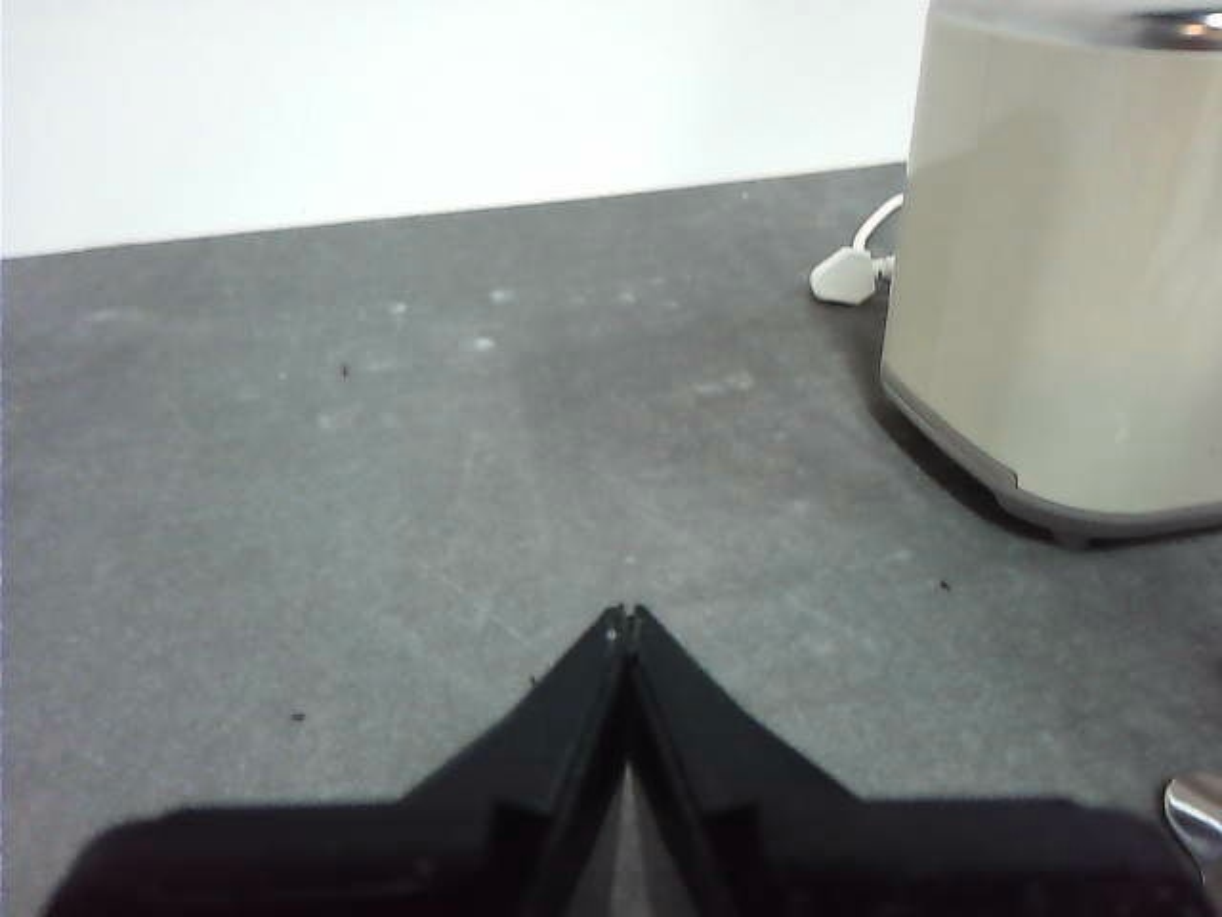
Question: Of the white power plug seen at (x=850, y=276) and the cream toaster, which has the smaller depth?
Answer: the cream toaster

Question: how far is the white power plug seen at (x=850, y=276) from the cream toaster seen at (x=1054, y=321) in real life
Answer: 236 millimetres

